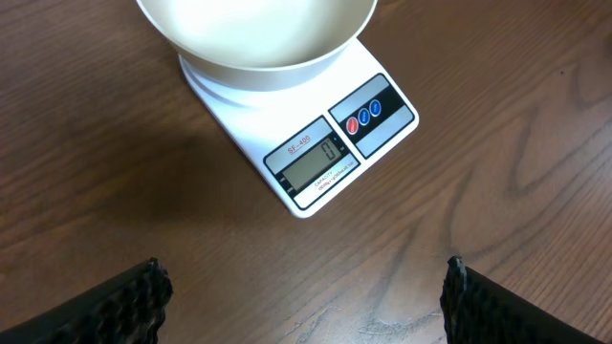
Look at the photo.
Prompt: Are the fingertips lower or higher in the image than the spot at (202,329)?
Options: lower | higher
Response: higher

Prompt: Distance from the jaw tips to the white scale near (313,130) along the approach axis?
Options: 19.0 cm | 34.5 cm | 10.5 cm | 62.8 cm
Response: 19.0 cm

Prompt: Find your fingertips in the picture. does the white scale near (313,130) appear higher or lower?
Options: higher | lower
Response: higher

